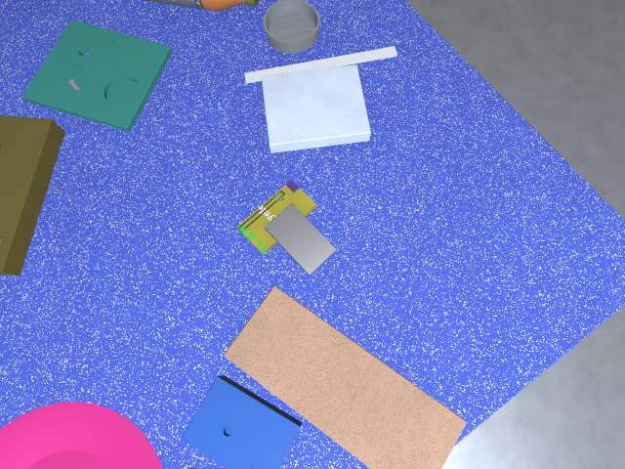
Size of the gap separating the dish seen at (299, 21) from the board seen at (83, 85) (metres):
0.128
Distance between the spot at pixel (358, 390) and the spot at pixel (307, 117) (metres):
0.325
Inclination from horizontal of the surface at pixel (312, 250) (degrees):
9
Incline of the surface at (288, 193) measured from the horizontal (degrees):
0
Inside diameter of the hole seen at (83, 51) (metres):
0.014
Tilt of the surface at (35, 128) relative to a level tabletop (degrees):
0
